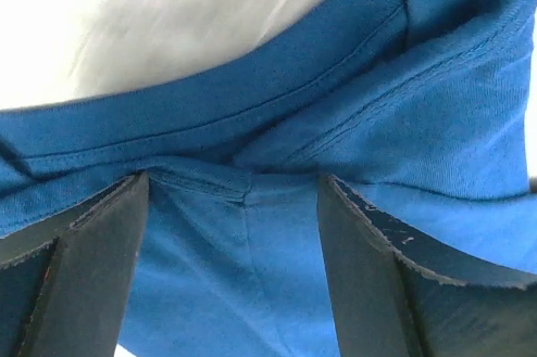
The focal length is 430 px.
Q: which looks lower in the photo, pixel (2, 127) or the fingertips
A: the fingertips
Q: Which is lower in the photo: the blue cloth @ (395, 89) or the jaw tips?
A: the jaw tips
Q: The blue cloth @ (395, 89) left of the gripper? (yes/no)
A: no
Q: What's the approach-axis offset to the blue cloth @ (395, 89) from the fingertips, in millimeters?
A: 12 millimeters
